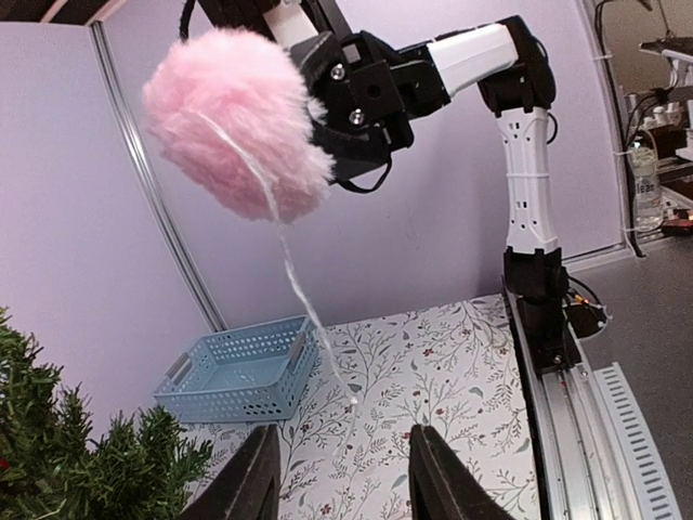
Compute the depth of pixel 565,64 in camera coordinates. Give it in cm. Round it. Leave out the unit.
53
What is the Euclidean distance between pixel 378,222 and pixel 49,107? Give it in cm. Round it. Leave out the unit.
78
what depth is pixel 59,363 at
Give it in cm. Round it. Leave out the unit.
53
